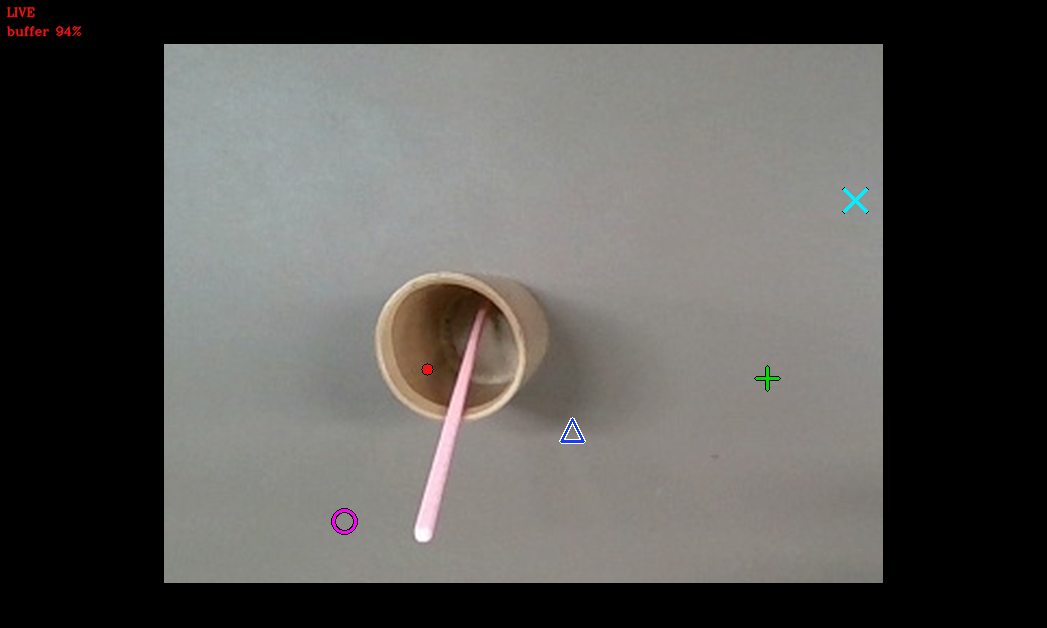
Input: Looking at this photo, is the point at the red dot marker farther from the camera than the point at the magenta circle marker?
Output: no
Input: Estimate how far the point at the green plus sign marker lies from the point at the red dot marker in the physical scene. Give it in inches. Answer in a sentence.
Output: Measured point to point, the point at the red dot marker and the point at the green plus sign marker are 9.0 in apart.
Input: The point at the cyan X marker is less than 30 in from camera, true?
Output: yes
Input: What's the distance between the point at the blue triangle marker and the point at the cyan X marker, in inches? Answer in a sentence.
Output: The Euclidean distance from the point at the blue triangle marker to the point at the cyan X marker measures 9.8 in.
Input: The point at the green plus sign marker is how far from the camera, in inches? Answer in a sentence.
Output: In camera coordinates, the point at the green plus sign marker has a depth of 22.2 in.
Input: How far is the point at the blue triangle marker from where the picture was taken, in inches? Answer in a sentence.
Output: The point at the blue triangle marker sits 23.0 in from the camera.
